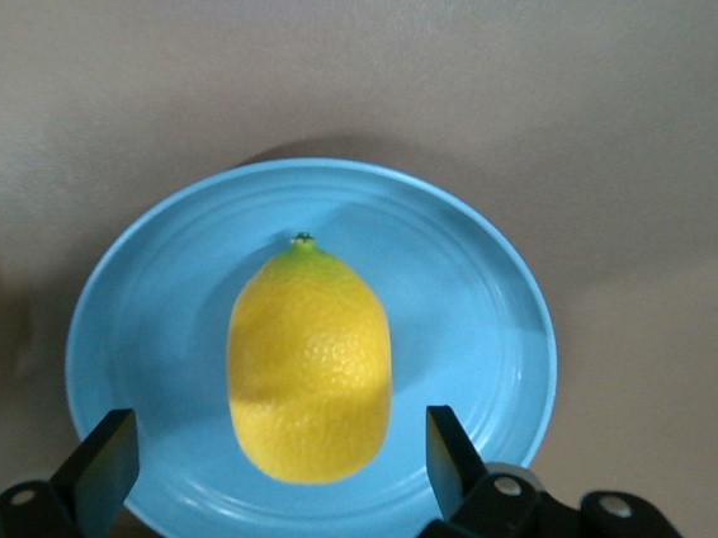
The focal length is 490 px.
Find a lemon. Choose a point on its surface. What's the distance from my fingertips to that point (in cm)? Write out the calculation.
Where the fingertips would meet: at (282, 414), depth ≈ 16.4 cm
Lemon: at (308, 364), depth ≈ 16.1 cm
Ahead = object depth - fingertip depth = 16.1 - 16.4 = -0.3 cm
Right of the fingertips ≈ 0.9 cm
Down from the fingertips ≈ -1.7 cm
Straight-line distance = sqrt(ahead^2 + right^2 + down^2) = sqrt((-0.3)^2 + 0.9^2 + (-1.7)^2) = 1.9 cm
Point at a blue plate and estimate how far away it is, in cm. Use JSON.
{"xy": [477, 311], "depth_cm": 20.5}
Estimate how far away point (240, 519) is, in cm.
23.7
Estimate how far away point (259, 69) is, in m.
0.187
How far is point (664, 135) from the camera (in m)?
0.192
